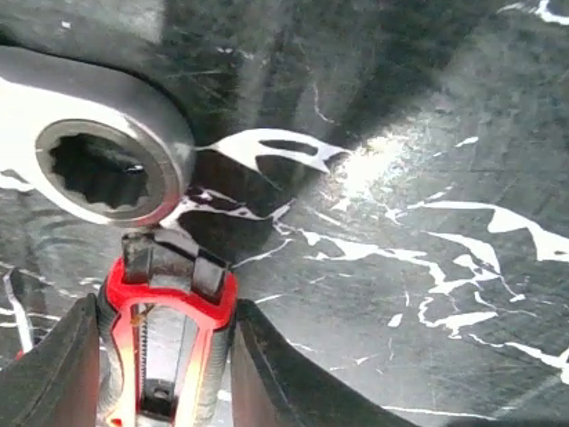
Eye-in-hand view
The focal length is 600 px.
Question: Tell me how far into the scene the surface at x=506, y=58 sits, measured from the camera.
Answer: Roughly 10.1 cm

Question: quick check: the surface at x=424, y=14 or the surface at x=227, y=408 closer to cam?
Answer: The surface at x=424, y=14

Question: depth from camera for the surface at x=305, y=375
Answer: Roughly 9.6 cm

